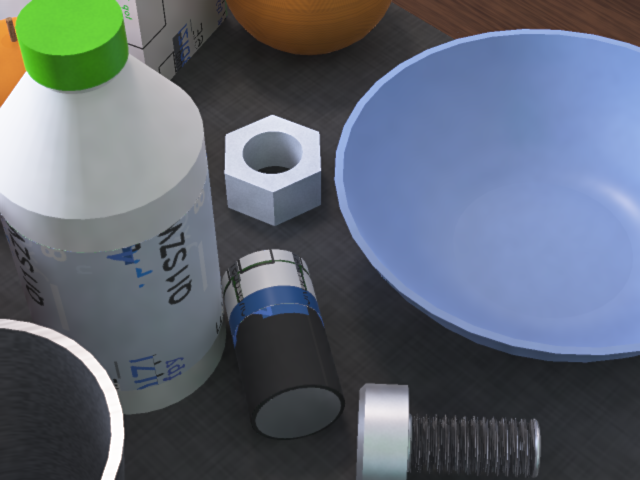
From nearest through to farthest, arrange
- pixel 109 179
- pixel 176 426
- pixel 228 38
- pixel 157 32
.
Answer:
1. pixel 109 179
2. pixel 176 426
3. pixel 157 32
4. pixel 228 38

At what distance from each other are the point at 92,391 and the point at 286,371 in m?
0.091

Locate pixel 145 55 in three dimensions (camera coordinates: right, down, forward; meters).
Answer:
(-0.075, -0.080, 0.513)

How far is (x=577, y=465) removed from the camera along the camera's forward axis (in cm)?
41.0

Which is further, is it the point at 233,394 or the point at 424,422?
the point at 233,394

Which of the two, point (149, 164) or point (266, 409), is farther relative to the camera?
point (266, 409)

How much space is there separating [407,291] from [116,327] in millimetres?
98

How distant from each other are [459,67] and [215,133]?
0.110m

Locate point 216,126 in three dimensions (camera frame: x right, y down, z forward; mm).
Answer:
(-45, -50, 522)

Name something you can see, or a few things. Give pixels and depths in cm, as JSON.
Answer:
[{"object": "nut", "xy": [268, 151], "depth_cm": 49.9}, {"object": "bolt", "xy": [437, 442], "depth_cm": 38.8}]

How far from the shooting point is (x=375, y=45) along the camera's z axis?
0.557 meters

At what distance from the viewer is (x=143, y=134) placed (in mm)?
347

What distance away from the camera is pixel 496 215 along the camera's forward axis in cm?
48.1

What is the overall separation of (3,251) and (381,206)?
152 millimetres

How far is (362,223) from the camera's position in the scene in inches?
17.20

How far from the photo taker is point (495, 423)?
0.392 meters

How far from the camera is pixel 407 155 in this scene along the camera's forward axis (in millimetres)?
480

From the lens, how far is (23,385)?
1.117ft
